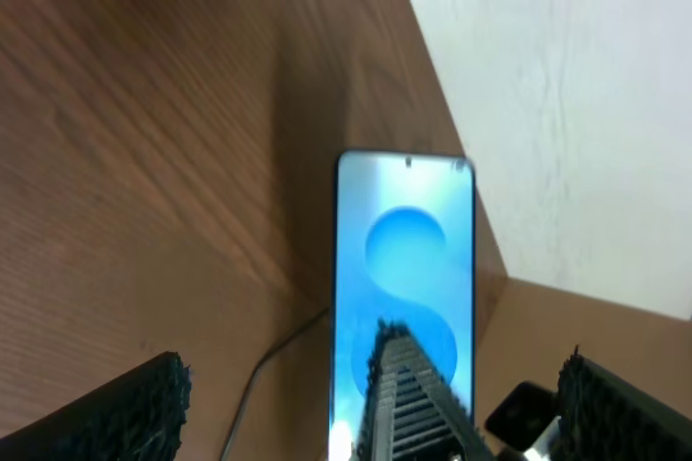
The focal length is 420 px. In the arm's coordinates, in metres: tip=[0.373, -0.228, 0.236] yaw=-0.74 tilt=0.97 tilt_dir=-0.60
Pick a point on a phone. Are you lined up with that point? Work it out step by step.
Phone: at (405, 192)
Where the gripper would land if lowered vertically: (8, 202)
Gap right in the picture ≈ 0.112 m
Gap up in the picture ≈ 0.012 m
Picture right, in the arm's axes = (cos(yaw), sin(yaw)) = (cos(-0.74), sin(-0.74)) = (0.738, -0.674)
Picture up, in the arm's axes = (-sin(yaw), cos(yaw)) = (0.674, 0.738)
Move = gap right · picture right + gap up · picture up = 0.112 · (0.738, -0.674) + 0.012 · (0.674, 0.738) = (0.091, -0.067) m
New position = tip + move = (0.373, -0.228) + (0.091, -0.067) = (0.464, -0.295) m
Distance to move = √(0.091² + (-0.067)²) = 0.113 m
Lined up (within 0.02 m)? 0.113 ≥ 0.02, so no
